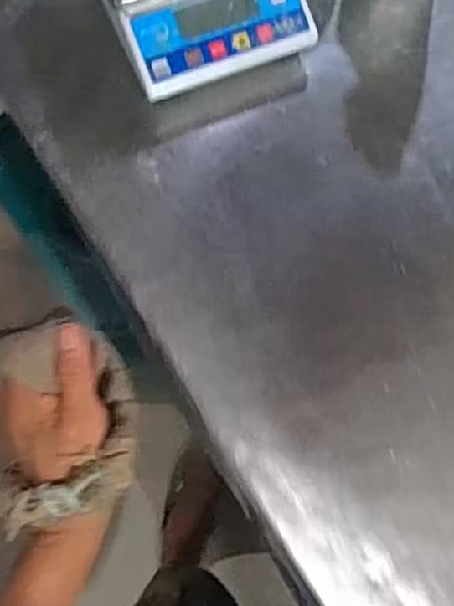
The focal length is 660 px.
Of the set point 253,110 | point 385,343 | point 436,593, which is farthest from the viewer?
point 253,110

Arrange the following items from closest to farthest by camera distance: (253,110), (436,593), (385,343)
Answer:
(436,593)
(385,343)
(253,110)

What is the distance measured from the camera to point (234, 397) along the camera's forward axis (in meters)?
0.539

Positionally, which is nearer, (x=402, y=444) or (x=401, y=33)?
(x=402, y=444)

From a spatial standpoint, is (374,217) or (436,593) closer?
(436,593)

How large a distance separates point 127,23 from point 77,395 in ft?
1.128

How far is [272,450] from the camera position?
0.526 meters

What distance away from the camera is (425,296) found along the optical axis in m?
0.570

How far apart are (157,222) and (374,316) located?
0.679 ft

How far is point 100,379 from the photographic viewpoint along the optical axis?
413 millimetres

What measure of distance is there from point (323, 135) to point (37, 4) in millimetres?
321

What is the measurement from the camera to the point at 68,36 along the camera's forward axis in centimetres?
63.5

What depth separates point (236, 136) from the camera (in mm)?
612

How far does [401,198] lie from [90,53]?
32.8 cm

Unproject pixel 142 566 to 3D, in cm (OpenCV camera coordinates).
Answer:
(-14.7, 45.4, 120.5)

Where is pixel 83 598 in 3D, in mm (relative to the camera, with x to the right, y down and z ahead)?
(-245, 497, 1182)

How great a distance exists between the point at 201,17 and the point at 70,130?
159mm

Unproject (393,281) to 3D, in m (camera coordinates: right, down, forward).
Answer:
(0.145, -0.021, 0.576)

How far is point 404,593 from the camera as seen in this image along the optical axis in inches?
19.74

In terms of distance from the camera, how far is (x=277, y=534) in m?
0.513

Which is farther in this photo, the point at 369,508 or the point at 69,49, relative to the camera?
the point at 69,49

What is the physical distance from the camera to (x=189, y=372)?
1.798 ft

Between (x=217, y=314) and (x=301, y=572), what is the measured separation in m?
0.207
